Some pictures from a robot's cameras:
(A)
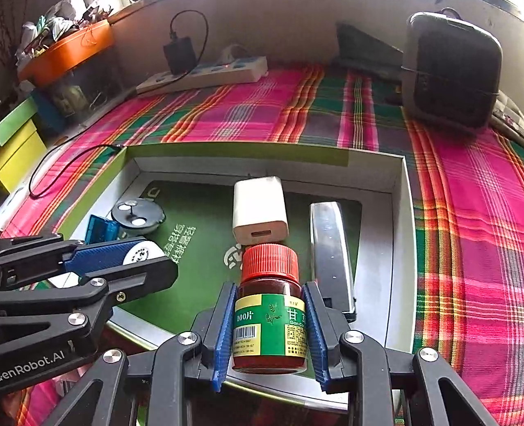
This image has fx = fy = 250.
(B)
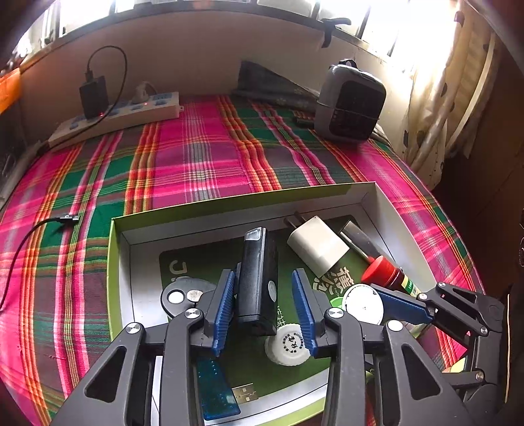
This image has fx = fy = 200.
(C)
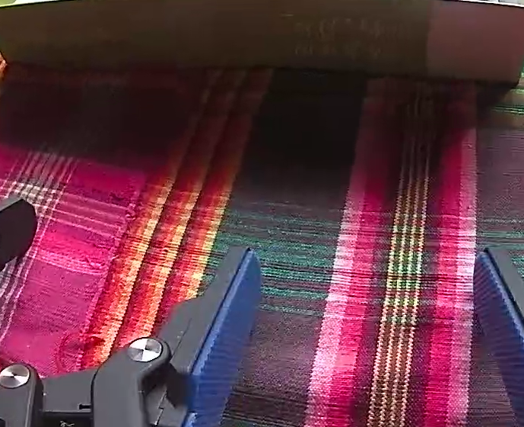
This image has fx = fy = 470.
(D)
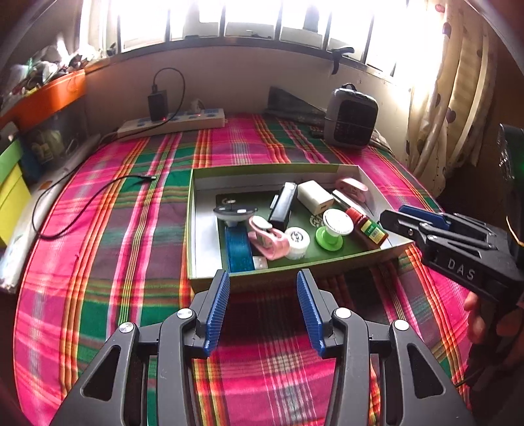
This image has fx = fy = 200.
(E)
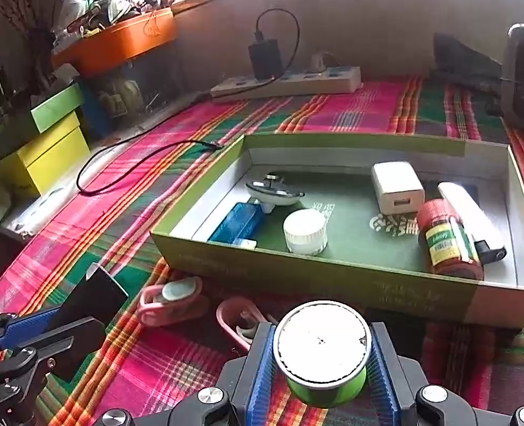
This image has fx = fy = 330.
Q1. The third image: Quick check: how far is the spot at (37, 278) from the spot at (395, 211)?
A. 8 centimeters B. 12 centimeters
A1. B

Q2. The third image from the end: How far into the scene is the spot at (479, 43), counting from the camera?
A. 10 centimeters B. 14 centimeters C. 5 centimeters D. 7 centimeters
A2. B

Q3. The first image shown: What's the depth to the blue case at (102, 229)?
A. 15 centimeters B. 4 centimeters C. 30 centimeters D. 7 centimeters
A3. A

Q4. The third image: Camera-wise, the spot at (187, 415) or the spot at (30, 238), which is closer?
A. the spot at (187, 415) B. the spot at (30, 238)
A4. A

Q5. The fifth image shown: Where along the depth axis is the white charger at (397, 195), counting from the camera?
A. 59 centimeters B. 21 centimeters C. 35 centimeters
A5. B

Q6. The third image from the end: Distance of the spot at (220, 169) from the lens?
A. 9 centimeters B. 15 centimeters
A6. B

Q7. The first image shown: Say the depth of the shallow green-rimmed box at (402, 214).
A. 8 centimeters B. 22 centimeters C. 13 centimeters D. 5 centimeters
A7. C

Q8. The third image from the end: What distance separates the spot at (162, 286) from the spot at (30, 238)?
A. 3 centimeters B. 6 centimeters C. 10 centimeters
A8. B

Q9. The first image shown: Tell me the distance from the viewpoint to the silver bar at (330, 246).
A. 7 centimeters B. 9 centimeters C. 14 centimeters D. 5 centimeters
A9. C

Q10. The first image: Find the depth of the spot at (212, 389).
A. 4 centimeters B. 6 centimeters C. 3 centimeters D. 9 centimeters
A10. B

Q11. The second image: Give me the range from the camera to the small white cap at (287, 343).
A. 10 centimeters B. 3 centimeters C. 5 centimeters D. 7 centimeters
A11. A

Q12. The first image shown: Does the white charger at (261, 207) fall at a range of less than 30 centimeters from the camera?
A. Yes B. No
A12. A

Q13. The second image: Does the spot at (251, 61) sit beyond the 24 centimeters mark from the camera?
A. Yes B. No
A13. A

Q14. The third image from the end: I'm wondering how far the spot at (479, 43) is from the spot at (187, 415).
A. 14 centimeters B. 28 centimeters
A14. A

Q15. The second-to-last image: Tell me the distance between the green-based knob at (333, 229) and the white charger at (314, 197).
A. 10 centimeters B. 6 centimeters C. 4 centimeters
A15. B

